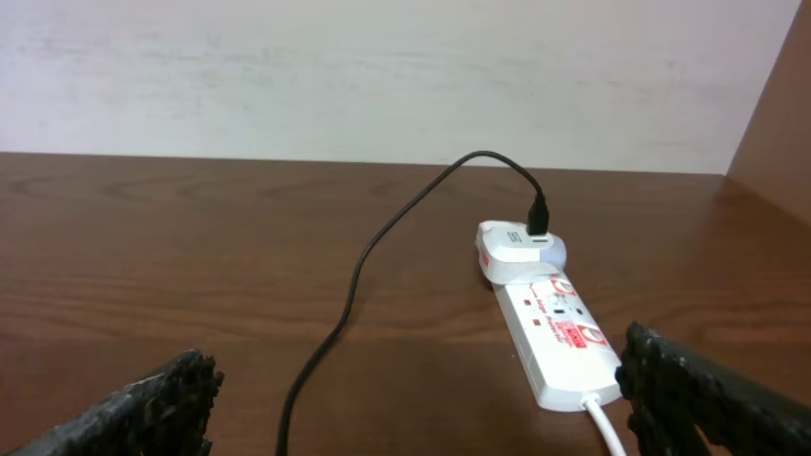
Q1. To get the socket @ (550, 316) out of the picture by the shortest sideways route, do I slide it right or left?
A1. right

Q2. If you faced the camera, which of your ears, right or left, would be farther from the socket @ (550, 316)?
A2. right

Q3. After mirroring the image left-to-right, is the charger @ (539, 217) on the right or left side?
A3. left

